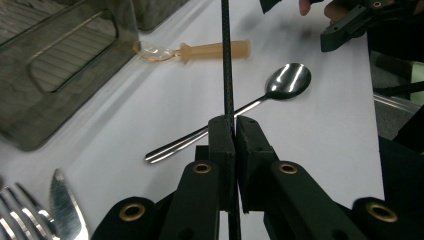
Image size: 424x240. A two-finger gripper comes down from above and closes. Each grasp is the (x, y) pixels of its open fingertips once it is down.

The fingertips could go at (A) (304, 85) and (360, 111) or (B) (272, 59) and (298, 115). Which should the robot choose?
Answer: B

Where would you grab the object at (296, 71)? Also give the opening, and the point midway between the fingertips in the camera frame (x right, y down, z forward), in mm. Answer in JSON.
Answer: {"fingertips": [[261, 73], [314, 98]], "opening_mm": 61, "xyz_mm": [80, -37, 230]}

